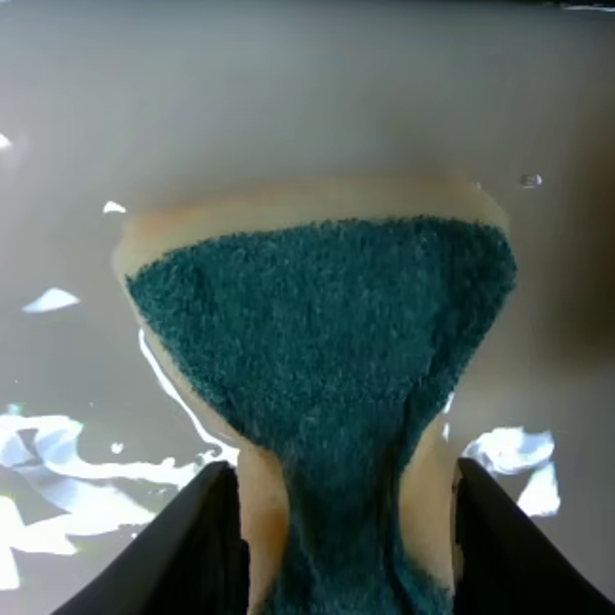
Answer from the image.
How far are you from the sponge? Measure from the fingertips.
Approx. 1.3 inches.
